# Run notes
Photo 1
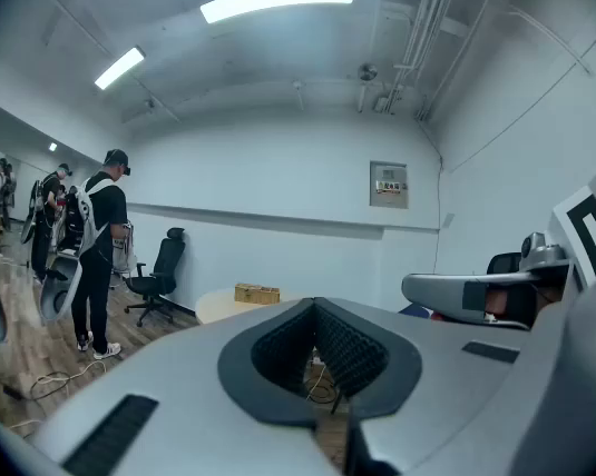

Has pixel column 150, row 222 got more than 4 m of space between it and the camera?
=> no
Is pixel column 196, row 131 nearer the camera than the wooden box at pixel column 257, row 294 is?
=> no
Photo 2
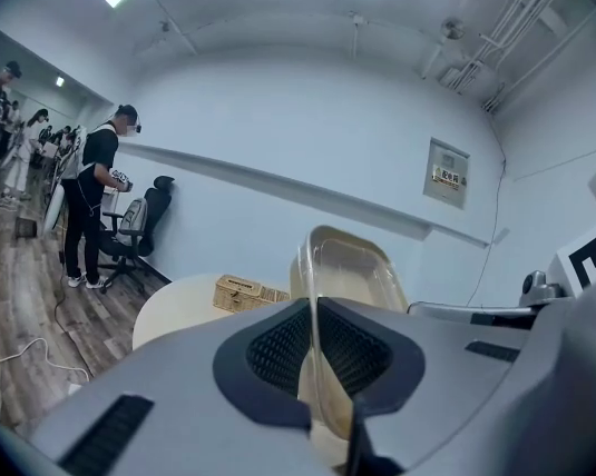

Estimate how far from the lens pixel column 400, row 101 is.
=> Estimated at 1.06 m.
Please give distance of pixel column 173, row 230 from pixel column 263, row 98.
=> Estimated: 1.61 m.
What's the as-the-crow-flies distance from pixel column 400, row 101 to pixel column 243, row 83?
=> The distance is about 1.54 m.
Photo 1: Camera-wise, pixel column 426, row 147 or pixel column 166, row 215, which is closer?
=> It looks like pixel column 426, row 147 is nearer.
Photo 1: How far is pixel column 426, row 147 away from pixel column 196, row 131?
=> About 3.26 m.
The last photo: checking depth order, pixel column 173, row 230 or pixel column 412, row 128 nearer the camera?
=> Pixel column 412, row 128 is the nearer one.
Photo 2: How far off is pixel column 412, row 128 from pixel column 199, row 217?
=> Straight line: 2.13 m.
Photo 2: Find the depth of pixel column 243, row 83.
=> It's about 1.25 m away.
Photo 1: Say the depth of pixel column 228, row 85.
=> Close to 1.55 m.
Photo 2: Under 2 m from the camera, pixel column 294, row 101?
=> yes
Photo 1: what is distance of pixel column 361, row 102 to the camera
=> About 1.61 m.
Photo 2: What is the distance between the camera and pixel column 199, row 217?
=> I'd say 1.52 m.
